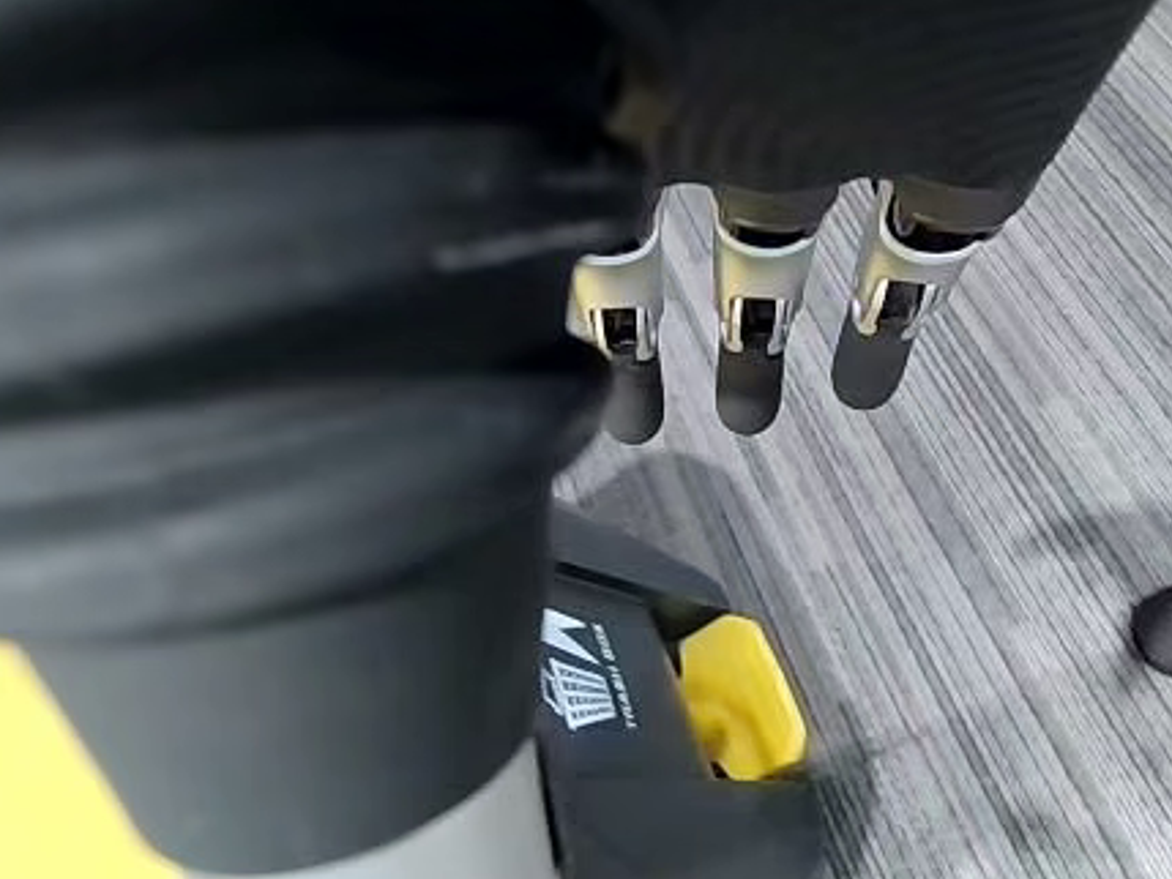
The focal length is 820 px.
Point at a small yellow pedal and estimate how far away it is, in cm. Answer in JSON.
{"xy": [744, 716], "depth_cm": 60.8}
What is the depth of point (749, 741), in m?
0.602
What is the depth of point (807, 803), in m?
0.598
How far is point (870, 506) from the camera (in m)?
0.653
